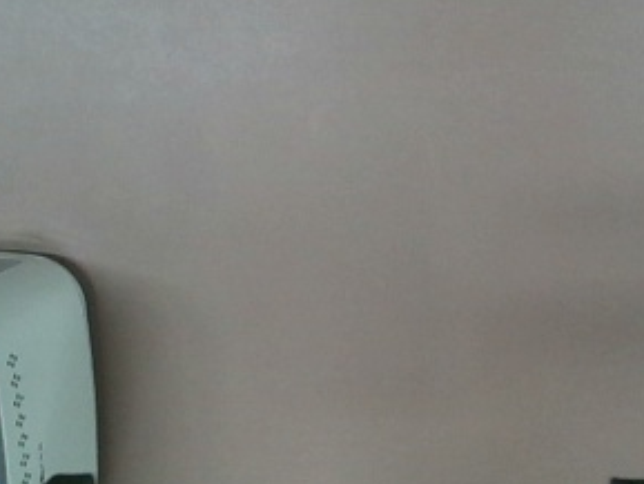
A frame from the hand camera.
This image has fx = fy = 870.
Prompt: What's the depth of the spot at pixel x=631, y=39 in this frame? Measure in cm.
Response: Its depth is about 63.5cm.

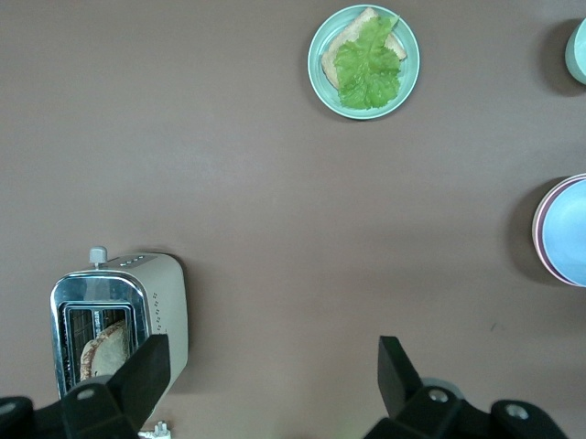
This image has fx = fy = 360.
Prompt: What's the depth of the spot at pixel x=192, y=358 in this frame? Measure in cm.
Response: Its depth is about 71.7cm.

